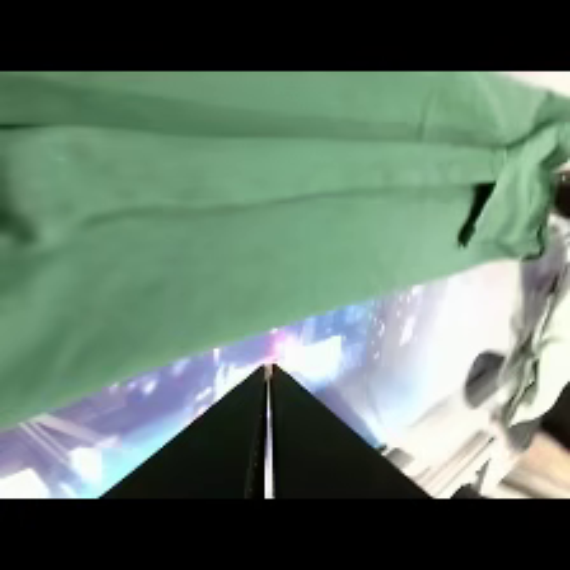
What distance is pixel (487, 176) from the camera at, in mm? 587 mm
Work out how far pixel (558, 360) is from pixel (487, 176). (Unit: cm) 50.1 cm
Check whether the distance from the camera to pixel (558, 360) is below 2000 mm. yes
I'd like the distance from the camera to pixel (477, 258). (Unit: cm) 66.0 cm
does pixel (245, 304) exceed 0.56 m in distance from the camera no
